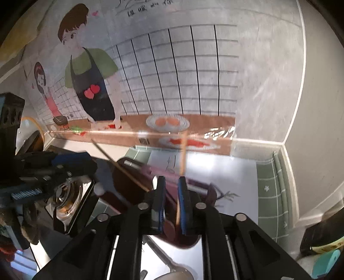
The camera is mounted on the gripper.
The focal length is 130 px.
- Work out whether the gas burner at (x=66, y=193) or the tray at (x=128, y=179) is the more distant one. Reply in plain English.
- The gas burner is deeper.
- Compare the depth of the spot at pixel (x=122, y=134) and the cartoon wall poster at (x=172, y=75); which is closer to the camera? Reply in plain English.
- Pretty sure it's the cartoon wall poster at (x=172, y=75).
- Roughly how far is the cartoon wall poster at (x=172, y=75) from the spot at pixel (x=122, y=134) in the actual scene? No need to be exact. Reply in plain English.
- approx 25 cm
